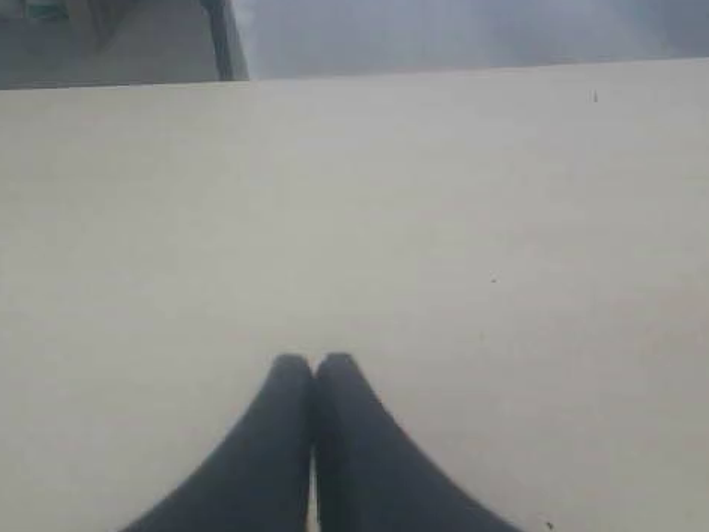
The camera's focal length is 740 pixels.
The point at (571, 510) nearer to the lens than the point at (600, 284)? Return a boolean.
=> true
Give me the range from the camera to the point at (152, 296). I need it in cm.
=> around 42 centimetres
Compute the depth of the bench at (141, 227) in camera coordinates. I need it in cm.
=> around 48 centimetres
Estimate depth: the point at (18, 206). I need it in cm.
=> around 50 centimetres
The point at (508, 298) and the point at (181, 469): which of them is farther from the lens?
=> the point at (508, 298)
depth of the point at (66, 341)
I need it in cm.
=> around 39 centimetres
